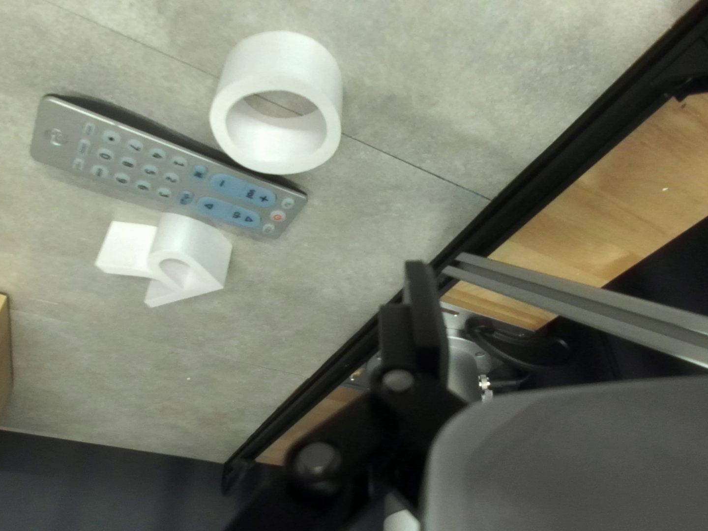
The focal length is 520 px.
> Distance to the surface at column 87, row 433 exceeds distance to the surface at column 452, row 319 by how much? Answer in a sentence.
The surface at column 87, row 433 is 21.8 cm farther back.
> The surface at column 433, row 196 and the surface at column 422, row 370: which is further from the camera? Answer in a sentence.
The surface at column 433, row 196 sits farther back.
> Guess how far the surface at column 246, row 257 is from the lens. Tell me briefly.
Roughly 41.8 cm from the viewpoint.
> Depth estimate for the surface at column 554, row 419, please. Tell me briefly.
Roughly 7.8 cm.
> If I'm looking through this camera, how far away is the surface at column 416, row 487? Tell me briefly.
11.1 cm.
